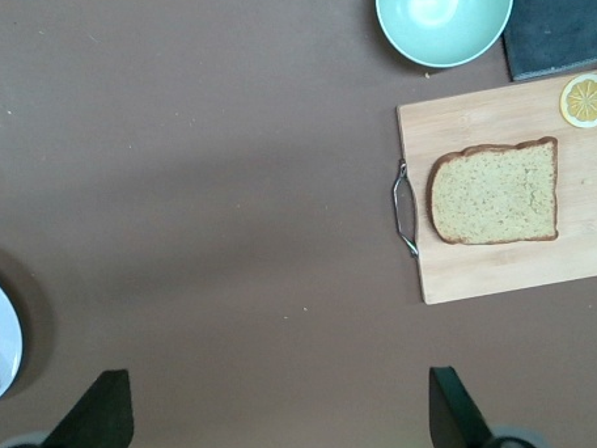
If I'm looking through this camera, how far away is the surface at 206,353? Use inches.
I'd say 25 inches.
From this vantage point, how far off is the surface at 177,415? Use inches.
Maybe 26 inches.
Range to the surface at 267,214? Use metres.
It's 0.59 metres away.
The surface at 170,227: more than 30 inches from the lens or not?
no
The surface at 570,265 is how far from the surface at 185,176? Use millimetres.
Around 460 millimetres, point to point.
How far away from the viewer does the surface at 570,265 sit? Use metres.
Depth: 0.59 metres.
